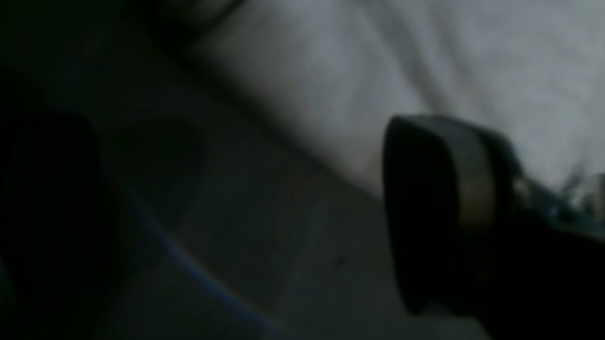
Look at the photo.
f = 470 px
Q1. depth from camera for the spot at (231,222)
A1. 15.9 cm

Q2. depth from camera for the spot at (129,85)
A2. 12.8 cm

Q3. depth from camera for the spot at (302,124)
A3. 17.5 cm

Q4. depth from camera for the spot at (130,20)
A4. 12.6 cm

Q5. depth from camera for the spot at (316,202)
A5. 18.5 cm

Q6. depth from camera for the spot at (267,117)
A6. 16.3 cm

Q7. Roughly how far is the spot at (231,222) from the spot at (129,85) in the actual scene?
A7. 5.7 cm

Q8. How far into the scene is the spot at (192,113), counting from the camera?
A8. 14.3 cm

